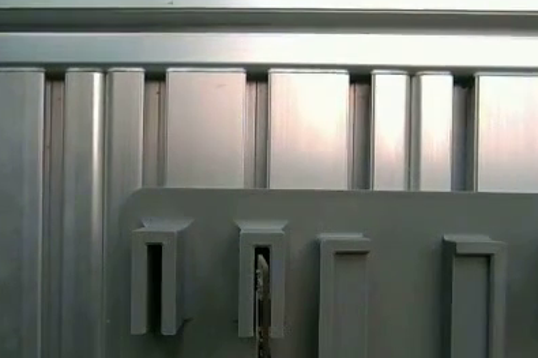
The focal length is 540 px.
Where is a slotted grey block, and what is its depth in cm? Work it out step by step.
Location: (474, 259)
Edge pixels: (443, 320), (504, 320)
Apparent size = 504 - 443 = 61 px
Actual size: about 2.0 cm
Distance = focal length * actual size / apparent size = 540 * 2.0 / 61 = 17.7 cm
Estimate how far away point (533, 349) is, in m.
0.199
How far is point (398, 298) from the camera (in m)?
0.200
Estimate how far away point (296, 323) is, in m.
0.201
